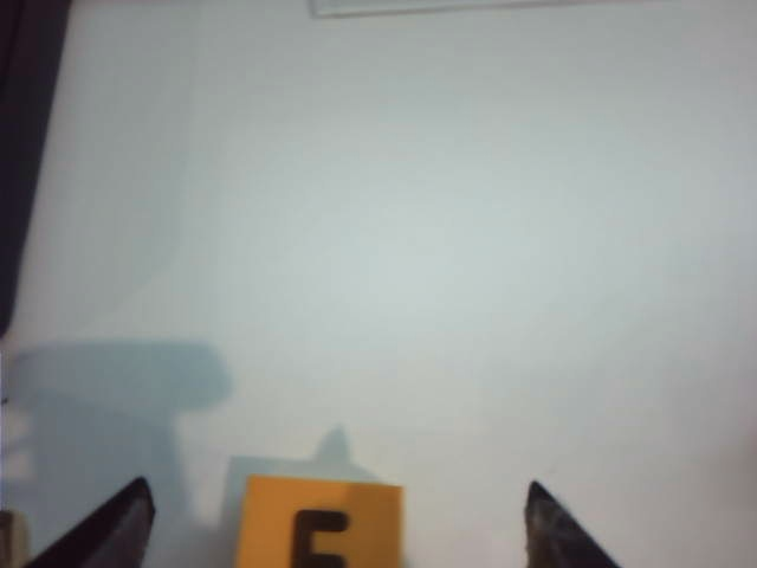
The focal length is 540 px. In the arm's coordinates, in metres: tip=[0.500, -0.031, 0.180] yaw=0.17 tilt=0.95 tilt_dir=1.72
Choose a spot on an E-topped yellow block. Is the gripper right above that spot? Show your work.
E-topped yellow block: at (301, 523)
Where the gripper would land: (349, 518)
Error right in the picture ≈ -0.014 m
Error up in the picture ≈ -0.002 m
Picture right, in the arm's axes = (cos(yaw), sin(yaw)) = (cos(0.17), sin(0.17)) = (0.986, 0.169)
Picture up, in the arm's axes = (-sin(yaw), cos(yaw)) = (-0.169, 0.986)
Move = error right × picture right + error up × picture up = -0.014 × (0.986, 0.169) + (-0.002) × (-0.169, 0.986) = (-0.013, -0.004) m
Goal = tip + move = (0.500, -0.031) + (-0.013, -0.004) = (0.487, -0.035) m
Distance to move = √((-0.013)² + (-0.004)²) = 0.014 m
Lined up (within 0.02 m)? 0.014 < 0.02, so yes
